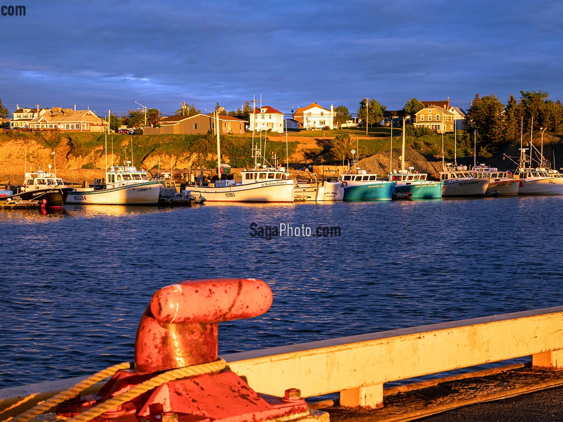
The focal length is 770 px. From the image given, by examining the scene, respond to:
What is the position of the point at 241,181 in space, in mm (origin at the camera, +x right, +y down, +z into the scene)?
(-4096, -3080, 80009)

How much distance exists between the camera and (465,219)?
2358 inches

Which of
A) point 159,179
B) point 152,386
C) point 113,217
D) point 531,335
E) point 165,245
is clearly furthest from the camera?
point 159,179

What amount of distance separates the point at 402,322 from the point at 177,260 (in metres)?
16.5

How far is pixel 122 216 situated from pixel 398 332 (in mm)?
56676

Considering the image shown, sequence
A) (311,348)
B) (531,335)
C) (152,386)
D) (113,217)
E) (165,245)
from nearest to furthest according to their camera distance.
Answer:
1. (152,386)
2. (311,348)
3. (531,335)
4. (165,245)
5. (113,217)

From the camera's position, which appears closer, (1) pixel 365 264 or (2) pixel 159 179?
(1) pixel 365 264

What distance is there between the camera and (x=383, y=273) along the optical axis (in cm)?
2742

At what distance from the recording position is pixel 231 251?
3645 cm

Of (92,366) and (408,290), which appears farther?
(408,290)

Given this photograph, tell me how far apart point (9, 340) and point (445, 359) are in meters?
11.3

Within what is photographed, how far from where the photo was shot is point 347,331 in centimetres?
1635

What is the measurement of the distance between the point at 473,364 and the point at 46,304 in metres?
15.5

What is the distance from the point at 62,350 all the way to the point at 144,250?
2171cm

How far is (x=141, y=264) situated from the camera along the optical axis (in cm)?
3074

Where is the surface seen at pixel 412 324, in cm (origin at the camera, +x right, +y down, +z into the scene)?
(291, 254, 1705)

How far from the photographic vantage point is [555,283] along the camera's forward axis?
24467 mm

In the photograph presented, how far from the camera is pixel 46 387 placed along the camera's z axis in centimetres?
547

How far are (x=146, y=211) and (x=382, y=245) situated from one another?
114 ft

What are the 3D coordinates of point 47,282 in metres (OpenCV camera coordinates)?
(-7.67, 2.35, 25.26)

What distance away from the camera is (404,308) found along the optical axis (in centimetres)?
1944

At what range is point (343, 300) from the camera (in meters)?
20.9

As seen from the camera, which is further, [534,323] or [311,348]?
[534,323]
